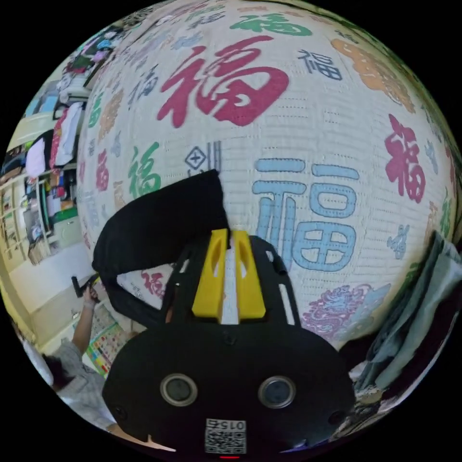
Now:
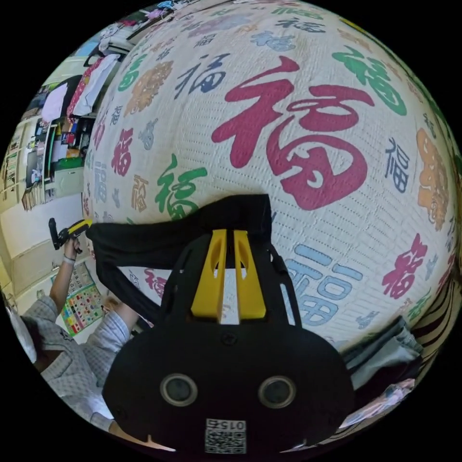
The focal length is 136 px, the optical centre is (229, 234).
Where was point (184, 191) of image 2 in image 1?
[146, 168]
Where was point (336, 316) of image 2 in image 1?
[359, 246]
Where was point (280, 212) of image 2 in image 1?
[223, 139]
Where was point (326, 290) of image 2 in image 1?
[323, 206]
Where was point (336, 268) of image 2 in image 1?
[317, 170]
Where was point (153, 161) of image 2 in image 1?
[123, 162]
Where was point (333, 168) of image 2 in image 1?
[253, 86]
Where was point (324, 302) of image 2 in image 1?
[332, 227]
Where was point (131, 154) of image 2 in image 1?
[108, 168]
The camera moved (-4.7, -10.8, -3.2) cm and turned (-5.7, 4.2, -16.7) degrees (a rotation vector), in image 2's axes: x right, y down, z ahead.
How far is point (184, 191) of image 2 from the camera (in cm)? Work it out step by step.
In image 1: (146, 168)
Lens distortion: too large to triangulate
Depth ≈ 21.2 cm
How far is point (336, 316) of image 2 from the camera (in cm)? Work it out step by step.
In image 1: (359, 246)
Lens distortion: too large to triangulate
Depth ≈ 18.5 cm
